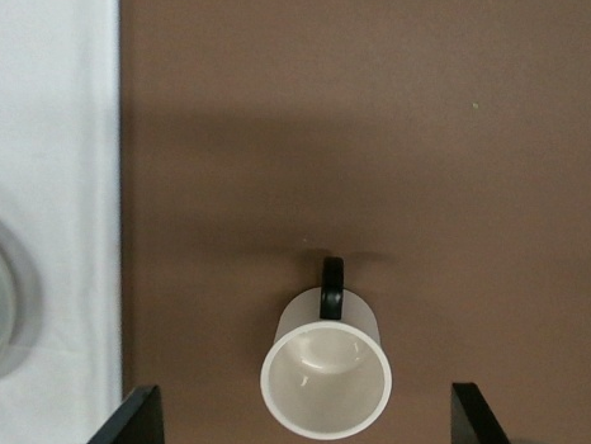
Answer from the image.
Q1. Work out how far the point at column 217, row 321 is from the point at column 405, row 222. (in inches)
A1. Roughly 7.4 inches.

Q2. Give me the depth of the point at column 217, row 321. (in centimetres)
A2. Depth: 44.6 centimetres.

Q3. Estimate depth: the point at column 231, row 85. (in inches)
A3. The depth is 15.5 inches.

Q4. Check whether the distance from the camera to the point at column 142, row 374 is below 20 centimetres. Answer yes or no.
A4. No

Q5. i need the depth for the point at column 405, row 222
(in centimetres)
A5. Maybe 40.7 centimetres.

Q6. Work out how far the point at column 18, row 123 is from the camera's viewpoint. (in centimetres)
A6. The point at column 18, row 123 sits about 41.8 centimetres away.

